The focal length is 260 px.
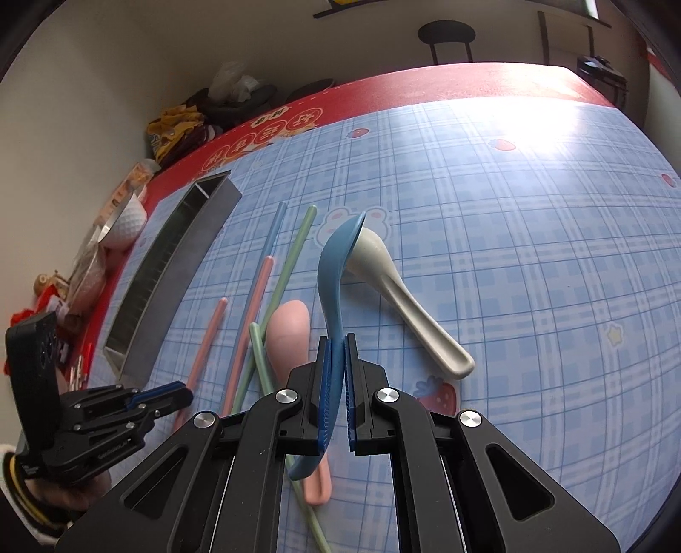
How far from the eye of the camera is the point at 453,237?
0.18 m

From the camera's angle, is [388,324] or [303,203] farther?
[303,203]

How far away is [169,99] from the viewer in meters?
0.86

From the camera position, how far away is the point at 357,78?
0.94 m

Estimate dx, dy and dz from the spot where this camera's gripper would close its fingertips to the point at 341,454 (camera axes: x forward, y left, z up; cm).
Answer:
(0.6, -0.2, -6.8)

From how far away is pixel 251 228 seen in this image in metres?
0.28

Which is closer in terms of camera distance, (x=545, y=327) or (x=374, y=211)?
(x=545, y=327)

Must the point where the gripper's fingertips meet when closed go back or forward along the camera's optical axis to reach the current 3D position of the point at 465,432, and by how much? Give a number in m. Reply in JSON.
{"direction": "back", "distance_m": 0.071}

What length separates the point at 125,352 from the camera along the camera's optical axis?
0.869ft

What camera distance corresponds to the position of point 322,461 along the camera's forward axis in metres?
0.13

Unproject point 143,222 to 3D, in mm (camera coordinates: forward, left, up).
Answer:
(471, 438, 136)

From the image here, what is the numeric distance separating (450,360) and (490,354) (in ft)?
0.09

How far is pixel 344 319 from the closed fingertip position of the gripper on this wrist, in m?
0.05

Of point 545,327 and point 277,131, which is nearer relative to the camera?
point 545,327

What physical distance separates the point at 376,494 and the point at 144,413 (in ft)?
0.55

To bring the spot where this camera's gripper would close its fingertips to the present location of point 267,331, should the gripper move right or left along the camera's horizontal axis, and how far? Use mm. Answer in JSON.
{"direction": "left", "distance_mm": 51}

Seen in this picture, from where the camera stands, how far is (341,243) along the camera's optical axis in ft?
0.41

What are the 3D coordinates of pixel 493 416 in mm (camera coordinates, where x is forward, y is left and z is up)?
(113, -88, -75)

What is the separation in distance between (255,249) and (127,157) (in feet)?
3.27

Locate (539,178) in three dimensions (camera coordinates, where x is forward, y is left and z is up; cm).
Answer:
(17.0, -18.5, 9.5)

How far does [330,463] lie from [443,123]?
35.1cm

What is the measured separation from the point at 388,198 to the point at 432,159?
6.8 cm

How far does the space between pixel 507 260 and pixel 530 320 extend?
4.6 centimetres

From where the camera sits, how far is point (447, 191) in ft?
0.66

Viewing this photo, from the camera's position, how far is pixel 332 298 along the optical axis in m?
0.12

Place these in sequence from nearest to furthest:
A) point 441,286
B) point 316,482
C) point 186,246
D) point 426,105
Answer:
point 316,482, point 441,286, point 186,246, point 426,105

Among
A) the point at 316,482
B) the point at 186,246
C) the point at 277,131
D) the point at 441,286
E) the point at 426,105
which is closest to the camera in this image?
the point at 316,482
